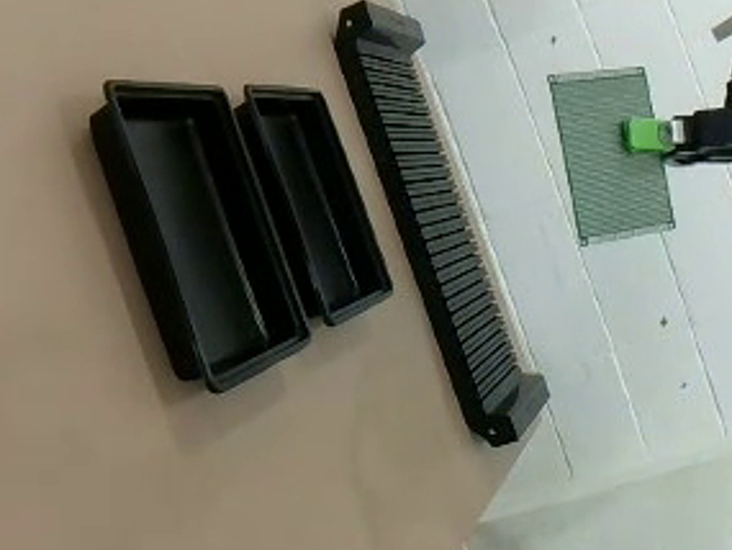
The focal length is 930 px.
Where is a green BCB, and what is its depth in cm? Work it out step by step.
Position in the image: (617, 152)
Edges: (599, 70), (628, 234)
Apparent span = sqrt((628 - 599)^2 + (234 - 70)^2) = 167 px
True span: about 11.5 cm
Depth = focal length * true span / apparent span = 930 * 11.5 / 167 = 64.0 cm
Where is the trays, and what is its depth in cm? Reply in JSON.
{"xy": [196, 227], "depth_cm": 58.5}
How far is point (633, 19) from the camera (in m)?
1.952
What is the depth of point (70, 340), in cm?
44.9
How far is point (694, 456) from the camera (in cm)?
210.3
